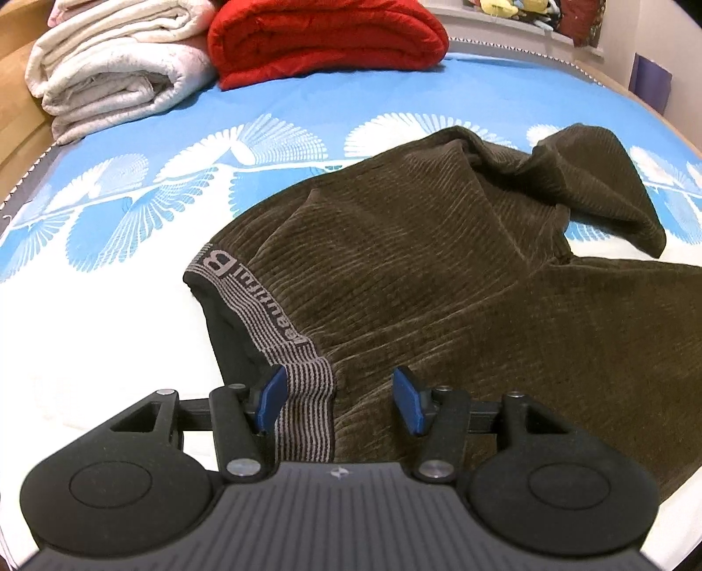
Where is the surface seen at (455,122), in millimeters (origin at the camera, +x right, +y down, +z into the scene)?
(197, -300, 482)

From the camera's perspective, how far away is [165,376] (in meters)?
0.25

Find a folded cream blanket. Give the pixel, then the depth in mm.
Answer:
(109,74), 523 mm

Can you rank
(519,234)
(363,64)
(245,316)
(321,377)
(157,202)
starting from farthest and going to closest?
(363,64) > (157,202) > (519,234) > (245,316) > (321,377)

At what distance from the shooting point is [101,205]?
414 mm

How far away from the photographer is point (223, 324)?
247 mm

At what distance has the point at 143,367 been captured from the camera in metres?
0.25

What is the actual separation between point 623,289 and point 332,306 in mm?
292

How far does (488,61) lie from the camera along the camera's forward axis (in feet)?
2.40

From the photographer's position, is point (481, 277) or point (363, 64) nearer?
point (481, 277)

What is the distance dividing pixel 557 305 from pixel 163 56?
86.2 centimetres

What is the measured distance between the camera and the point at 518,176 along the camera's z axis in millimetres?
335

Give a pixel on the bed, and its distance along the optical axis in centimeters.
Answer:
(131, 307), 29.0 centimeters

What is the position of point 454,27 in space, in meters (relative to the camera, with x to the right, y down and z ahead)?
(0.440, -1.040, 0.889)

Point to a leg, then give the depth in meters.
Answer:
(614, 193), 0.312 meters

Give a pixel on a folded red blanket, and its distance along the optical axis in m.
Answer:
(324, 39), 0.586 m

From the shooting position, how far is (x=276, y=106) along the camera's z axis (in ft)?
1.80

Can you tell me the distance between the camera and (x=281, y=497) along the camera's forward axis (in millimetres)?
53

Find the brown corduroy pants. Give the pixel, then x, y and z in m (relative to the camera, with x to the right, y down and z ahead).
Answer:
(438,272), at (0.083, -0.021, 0.268)

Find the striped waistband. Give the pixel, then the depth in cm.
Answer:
(309, 395), 20.5 cm

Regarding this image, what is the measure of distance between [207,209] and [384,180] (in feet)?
0.71

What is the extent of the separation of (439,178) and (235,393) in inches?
13.12

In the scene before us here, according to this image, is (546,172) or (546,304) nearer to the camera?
(546,304)
